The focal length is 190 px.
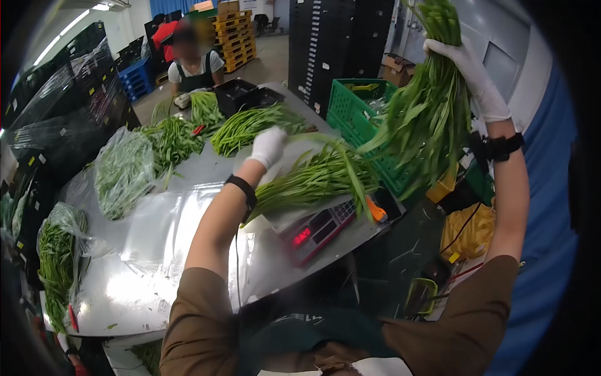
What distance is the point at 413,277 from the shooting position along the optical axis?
3.997ft

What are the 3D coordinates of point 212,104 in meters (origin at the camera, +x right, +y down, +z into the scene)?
(-0.422, -0.440, 0.918)

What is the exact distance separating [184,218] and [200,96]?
719 mm

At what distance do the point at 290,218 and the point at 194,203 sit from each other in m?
0.369

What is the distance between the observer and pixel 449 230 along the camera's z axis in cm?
130.4

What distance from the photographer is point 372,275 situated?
4.047 feet

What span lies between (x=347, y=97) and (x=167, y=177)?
2.860ft

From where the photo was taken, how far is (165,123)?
827 mm

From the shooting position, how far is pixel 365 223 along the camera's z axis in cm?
57.1

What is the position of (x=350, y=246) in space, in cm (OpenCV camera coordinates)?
(18.3, 18.6, 54.6)

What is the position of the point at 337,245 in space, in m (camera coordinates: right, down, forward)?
(0.141, 0.177, 0.538)

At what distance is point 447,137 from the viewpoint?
0.833 ft

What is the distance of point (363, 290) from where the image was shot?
1.144 m

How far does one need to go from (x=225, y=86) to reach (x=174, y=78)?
0.563 meters

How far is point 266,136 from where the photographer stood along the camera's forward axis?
467mm

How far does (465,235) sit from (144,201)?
218.4 cm

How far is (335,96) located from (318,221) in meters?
0.665

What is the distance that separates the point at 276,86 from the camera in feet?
3.380
